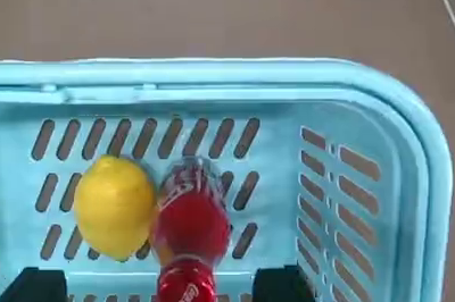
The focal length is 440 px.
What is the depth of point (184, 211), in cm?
26.4
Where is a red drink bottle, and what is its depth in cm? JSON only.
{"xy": [190, 229], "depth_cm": 24.9}
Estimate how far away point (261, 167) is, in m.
0.380
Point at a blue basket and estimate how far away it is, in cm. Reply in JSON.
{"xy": [415, 147], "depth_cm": 19.7}
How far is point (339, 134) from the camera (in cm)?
27.6
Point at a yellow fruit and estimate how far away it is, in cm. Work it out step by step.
Pixel: (116, 206)
Opposite edges: (102, 253), (127, 159)
Size in the image = √((127 - 102)² + (253 - 159)²) = 97 px
True size ≈ 7.7 cm
Distance = focal length × true size / size in the image = 440 × 7.7 / 97 = 34.9 cm
